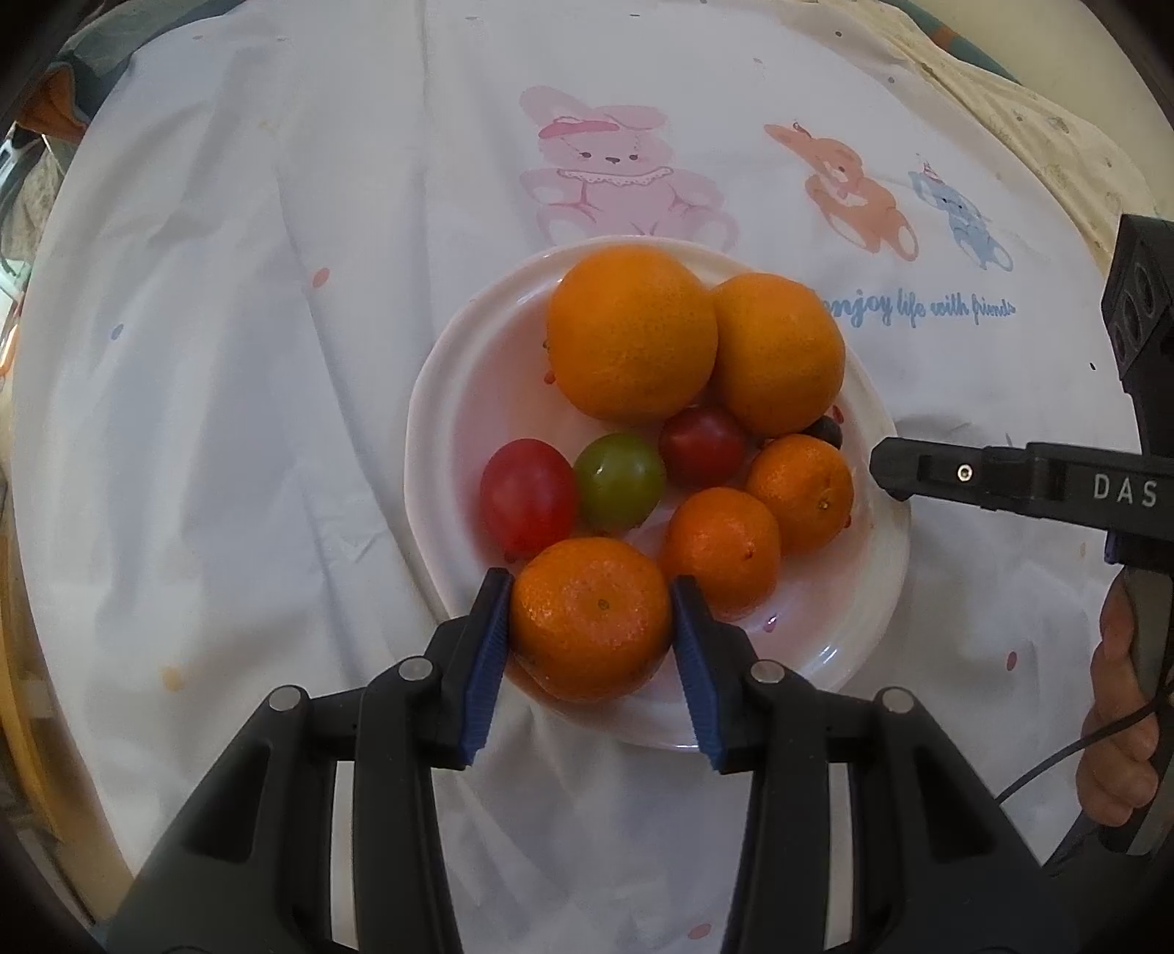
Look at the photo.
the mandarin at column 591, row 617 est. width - 3.8 cm
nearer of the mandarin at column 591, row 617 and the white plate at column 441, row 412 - The mandarin
